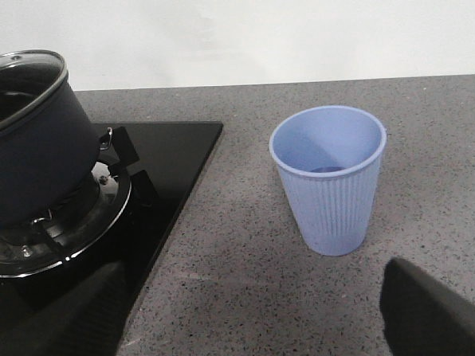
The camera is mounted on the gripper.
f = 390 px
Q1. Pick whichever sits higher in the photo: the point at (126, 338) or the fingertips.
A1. The fingertips.

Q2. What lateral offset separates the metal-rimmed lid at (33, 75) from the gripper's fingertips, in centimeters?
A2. 20cm to the left.

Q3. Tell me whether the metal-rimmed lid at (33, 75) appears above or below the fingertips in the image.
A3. Above.

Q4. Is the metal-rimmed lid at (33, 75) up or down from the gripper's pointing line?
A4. Up.

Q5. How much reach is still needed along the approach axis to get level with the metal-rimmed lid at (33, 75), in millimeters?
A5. 272mm.

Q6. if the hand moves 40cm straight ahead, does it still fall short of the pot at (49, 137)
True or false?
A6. False.

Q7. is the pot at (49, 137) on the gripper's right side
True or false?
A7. False.

